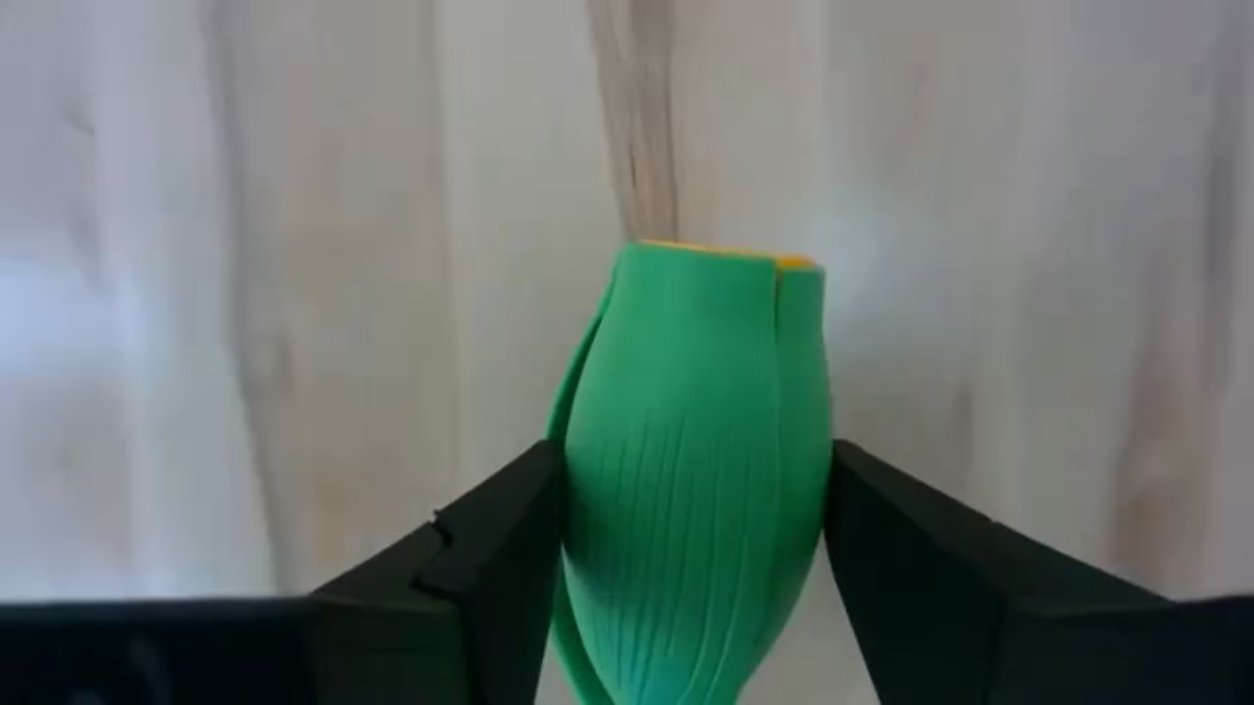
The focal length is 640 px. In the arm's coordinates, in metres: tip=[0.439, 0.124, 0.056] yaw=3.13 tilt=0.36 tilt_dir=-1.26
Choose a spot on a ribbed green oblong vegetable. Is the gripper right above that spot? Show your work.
Ribbed green oblong vegetable: pixel (690, 470)
Spot straight below the gripper: (691, 469)
Gap right in the image: about 0.001 m
Gap up in the image: about 0.002 m
Image right, in the arm's axes = (cos(yaw), sin(yaw)) = (cos(3.13), sin(3.13)) = (-1.000, 0.012)
Image up, in the arm's axes = (-sin(yaw), cos(yaw)) = (-0.012, -1.000)
Move = gap right * image right + gap up * image up = 0.001 * (-1.000, 0.012) + 0.002 * (-0.012, -1.000) = (-0.001, -0.002) m
Goal = tip + move = (0.439, 0.124) + (-0.001, -0.002) = (0.438, 0.122) m
Distance to move = sqrt((-0.001)^2 + (-0.002)^2) = 0.002 m
Lined up (within 0.02 m)? 0.002 < 0.02, so yes
